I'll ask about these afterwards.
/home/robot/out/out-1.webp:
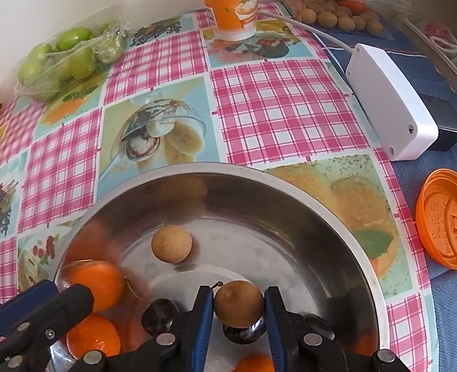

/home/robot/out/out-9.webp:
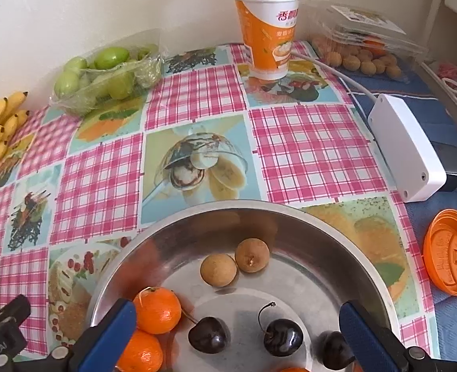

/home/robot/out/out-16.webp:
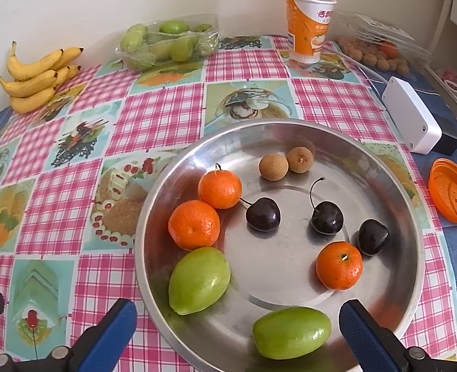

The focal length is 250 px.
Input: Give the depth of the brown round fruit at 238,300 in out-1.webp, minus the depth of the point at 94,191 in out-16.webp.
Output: -14.6 cm
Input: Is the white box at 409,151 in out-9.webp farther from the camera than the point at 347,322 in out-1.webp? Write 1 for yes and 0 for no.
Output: 1
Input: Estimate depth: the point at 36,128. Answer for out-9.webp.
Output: Roughly 35.7 cm
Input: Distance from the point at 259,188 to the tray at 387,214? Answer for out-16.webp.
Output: Roughly 12.4 cm
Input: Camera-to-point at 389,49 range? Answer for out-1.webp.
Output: Roughly 25.2 cm
